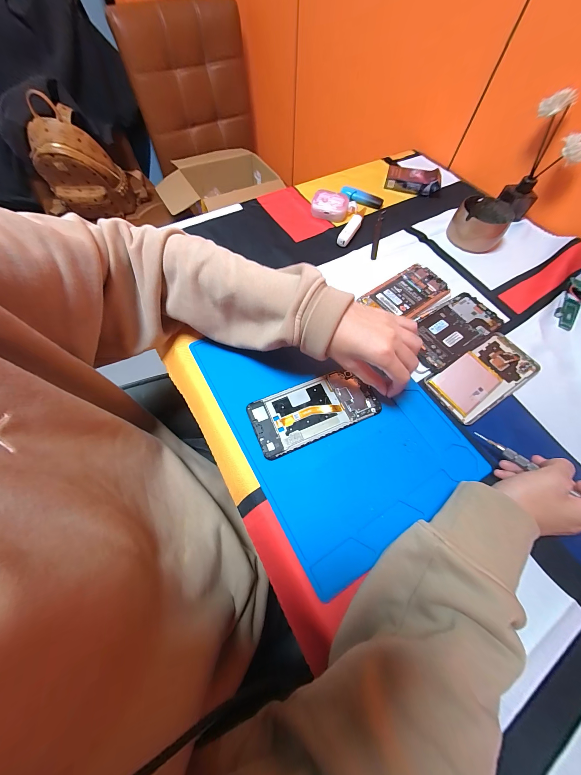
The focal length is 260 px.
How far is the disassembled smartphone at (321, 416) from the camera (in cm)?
31.1
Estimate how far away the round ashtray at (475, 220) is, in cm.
45.5
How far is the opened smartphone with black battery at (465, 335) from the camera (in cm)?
36.8
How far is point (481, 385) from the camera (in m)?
0.335
